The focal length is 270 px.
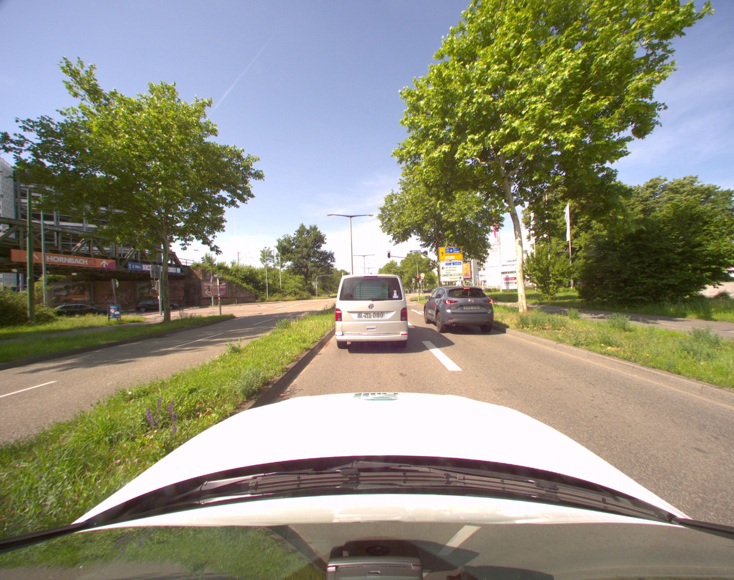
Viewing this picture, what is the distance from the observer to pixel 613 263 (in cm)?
1389

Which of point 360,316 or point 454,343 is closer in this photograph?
point 360,316

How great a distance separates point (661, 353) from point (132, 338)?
15989mm

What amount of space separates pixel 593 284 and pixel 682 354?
14010 mm

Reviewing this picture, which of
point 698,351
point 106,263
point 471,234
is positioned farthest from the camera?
point 106,263

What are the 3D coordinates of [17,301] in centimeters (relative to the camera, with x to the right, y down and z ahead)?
(-2197, 82, 1701)

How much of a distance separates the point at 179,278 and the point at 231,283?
24.4 feet

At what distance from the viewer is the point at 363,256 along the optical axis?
67921 mm

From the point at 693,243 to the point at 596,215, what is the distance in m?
5.15

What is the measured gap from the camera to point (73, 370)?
6.49 m

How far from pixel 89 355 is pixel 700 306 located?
909 inches

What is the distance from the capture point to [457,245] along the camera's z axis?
26.4 metres

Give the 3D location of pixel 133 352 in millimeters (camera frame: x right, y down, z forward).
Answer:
(-7346, 1950, 8442)

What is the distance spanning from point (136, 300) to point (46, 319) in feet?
86.4

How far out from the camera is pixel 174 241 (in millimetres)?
19052

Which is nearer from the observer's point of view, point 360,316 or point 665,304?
point 360,316

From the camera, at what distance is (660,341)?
6167 millimetres

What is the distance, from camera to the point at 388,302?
656 centimetres

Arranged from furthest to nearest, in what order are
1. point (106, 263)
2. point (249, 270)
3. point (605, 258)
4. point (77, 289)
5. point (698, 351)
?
point (249, 270), point (77, 289), point (106, 263), point (605, 258), point (698, 351)

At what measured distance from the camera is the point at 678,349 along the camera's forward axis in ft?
17.6

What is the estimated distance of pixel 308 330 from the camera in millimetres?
8547

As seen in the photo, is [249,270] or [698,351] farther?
[249,270]

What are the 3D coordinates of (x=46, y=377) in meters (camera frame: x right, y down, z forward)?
(-7.00, 1.89, 5.91)
